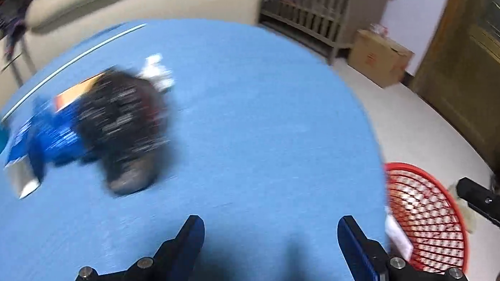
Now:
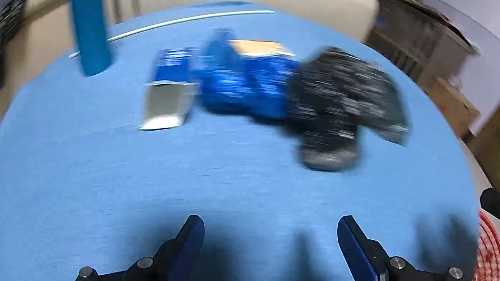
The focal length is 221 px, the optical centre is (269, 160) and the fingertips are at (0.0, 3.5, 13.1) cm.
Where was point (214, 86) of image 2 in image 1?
[42, 149]
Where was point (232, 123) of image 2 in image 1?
[69, 170]
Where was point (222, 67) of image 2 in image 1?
[48, 127]
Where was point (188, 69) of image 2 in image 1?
[27, 141]
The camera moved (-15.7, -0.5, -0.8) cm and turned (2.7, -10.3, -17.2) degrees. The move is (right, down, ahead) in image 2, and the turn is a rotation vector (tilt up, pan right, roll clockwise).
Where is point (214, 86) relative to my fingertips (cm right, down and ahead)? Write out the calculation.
Same point in image 1: (42, 149)
Lens distortion: too large to triangulate
Estimated depth ≈ 20.2 cm
Right of the camera ≈ -5.3 cm
Down from the camera ≈ -7.1 cm
Offset = (right, down, depth) - fingertips = (-5.3, -7.1, 20.2) - (0.0, 3.5, 13.1) = (-5.3, -10.6, 7.1) cm
Would the fingertips close on that exact spot? no
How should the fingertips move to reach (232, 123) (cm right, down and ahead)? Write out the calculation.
Same point in image 1: (69, 170)
Lens distortion: too large to triangulate
Estimated depth ≈ 22.7 cm
Right of the camera = (x - centre x) · depth / focal length = (232 - 269) · 22.7 / 221 = -3.8 cm
Down from the camera = (y - centre y) · depth / focal length = (123 - 160) · 22.7 / 221 = -3.8 cm
Offset = (right, down, depth) - fingertips = (-3.8, -3.8, 22.7) - (0.0, 3.5, 13.1) = (-3.8, -7.3, 9.6) cm
Would the fingertips close on that exact spot? no
